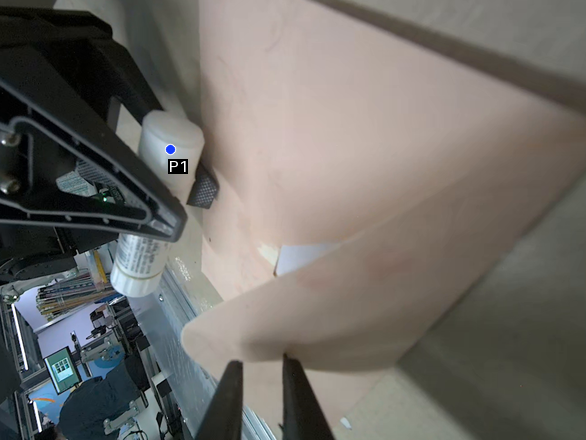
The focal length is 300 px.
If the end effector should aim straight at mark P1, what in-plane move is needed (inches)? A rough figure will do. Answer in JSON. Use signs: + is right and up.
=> {"right_in": -1, "up_in": 2}
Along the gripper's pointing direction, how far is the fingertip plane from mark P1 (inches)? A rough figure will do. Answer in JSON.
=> {"answer_in": 2}
